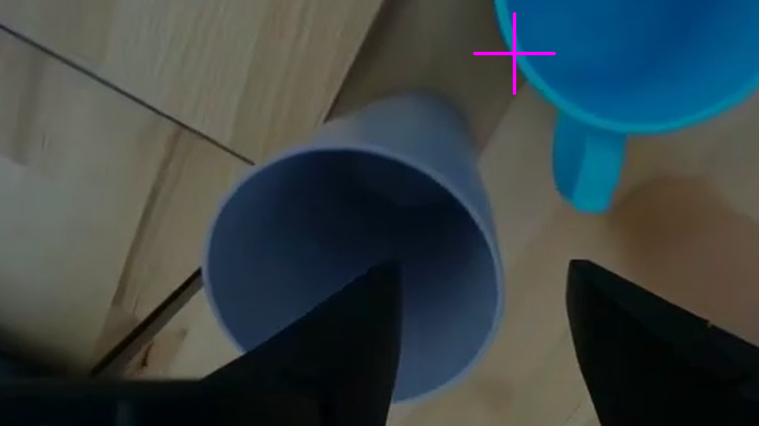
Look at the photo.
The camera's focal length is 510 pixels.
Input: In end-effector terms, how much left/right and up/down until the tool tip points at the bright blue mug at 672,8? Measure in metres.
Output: right: 0.083 metres, then up: 0.059 metres
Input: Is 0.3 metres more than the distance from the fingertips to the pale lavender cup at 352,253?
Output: yes
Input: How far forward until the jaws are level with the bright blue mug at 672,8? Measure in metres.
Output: 0.129 metres
